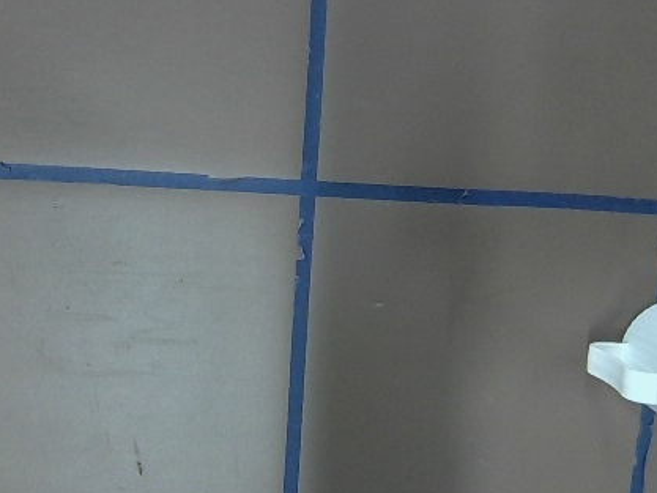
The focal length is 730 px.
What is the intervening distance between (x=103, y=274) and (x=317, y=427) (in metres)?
0.175

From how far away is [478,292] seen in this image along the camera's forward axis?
0.484 m

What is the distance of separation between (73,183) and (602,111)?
1.119 feet

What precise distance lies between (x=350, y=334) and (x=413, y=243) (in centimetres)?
7.3

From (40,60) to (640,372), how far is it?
1.322ft

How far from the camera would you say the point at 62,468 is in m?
0.486

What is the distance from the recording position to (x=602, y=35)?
0.469 metres

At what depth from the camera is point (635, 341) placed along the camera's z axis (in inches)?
18.56

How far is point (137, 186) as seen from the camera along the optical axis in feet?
1.533

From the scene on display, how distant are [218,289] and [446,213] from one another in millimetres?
157

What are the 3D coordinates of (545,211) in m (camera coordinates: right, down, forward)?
(0.142, -0.022, 0.480)

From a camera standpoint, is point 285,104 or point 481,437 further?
point 481,437

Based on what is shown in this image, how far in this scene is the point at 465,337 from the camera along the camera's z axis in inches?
19.20

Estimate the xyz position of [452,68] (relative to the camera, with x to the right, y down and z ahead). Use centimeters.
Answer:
(7.8, -11.2, 46.7)

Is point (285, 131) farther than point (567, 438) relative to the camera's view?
No

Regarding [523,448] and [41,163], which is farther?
[523,448]

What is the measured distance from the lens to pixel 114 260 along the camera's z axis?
47.2cm

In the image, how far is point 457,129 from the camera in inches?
18.57

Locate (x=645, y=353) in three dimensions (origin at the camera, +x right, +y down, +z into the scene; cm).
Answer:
(19.7, 6.7, 45.4)

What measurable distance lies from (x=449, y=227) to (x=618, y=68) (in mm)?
145

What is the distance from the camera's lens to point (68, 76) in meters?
0.457
